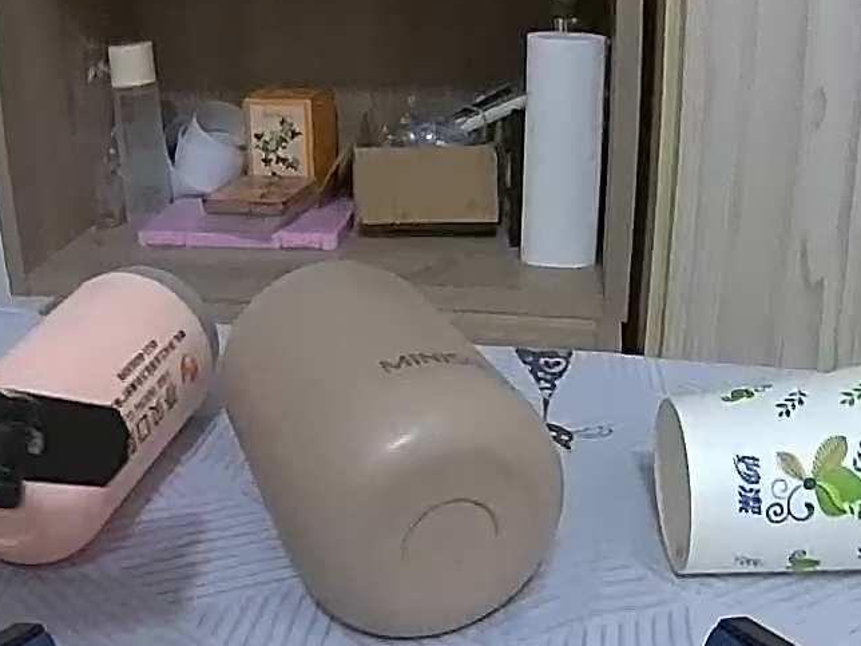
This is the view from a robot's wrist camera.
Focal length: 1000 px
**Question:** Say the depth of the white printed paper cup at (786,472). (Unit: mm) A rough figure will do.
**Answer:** 258 mm

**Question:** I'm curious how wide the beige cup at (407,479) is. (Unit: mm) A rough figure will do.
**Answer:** 73 mm

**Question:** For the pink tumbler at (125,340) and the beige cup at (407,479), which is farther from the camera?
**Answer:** the pink tumbler

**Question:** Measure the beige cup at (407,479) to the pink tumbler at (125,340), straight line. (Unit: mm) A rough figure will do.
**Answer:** 126 mm

